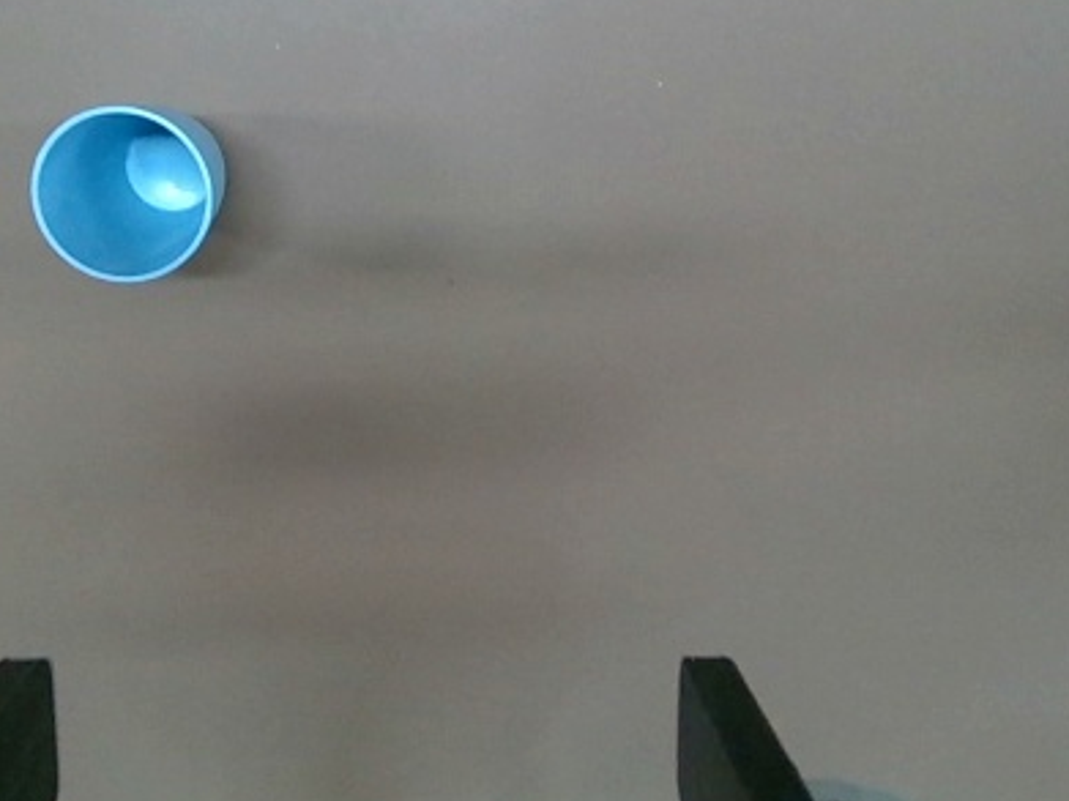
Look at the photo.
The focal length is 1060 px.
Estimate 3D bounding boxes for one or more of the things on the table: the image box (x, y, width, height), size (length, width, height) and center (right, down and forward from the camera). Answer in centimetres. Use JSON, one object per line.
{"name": "blue plastic cup", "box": [30, 107, 197, 177], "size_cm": [8.7, 7.8, 7.0], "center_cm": [-19.4, -10.6, 50.4]}

